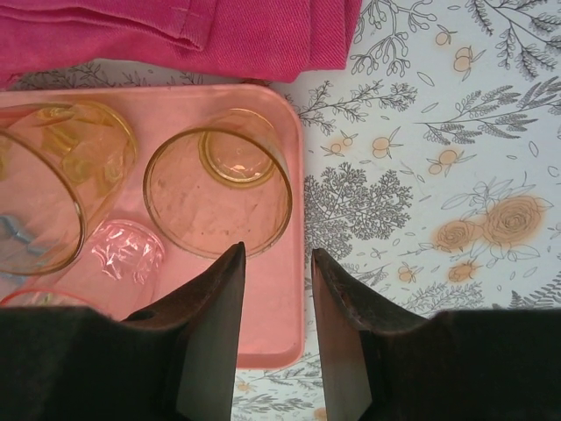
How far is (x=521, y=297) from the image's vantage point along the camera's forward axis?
0.969ft

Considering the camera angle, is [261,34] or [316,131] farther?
[316,131]

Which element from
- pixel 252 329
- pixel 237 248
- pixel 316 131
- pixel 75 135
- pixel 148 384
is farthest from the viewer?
pixel 252 329

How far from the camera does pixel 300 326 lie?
31.7cm

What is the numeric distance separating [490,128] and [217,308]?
0.220 meters

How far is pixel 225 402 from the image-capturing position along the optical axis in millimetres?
99

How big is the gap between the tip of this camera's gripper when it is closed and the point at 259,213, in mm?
114

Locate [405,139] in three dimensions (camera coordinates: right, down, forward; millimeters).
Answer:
(83, -46, 231)

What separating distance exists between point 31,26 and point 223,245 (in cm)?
15.1

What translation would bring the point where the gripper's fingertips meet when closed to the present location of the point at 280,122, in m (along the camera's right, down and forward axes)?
(0.000, -0.076, 0.076)

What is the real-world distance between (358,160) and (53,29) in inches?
7.53

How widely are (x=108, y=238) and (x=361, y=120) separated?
0.711 feet

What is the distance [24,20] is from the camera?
174 mm

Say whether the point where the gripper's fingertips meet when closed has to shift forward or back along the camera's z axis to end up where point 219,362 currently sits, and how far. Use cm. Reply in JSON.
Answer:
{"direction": "back", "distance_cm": 6.1}

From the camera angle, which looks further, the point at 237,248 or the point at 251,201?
the point at 251,201

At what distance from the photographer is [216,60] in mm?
190

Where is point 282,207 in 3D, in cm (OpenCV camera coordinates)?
(0.0, -0.1, 17.9)

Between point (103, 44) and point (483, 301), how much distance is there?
1.114 feet

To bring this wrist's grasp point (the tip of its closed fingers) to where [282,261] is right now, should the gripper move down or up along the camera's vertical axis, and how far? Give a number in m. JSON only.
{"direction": "down", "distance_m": 0.024}

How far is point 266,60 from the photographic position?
18.9cm

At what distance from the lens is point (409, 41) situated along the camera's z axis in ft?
0.660

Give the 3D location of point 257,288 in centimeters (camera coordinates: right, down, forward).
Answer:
(-2.2, 6.9, 29.9)

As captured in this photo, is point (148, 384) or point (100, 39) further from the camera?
point (100, 39)

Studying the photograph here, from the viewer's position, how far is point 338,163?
9.51 inches

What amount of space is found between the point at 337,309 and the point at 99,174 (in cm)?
15.3

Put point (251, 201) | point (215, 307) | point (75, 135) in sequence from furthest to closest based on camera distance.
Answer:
point (251, 201) > point (75, 135) > point (215, 307)

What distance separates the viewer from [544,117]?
21.9 centimetres
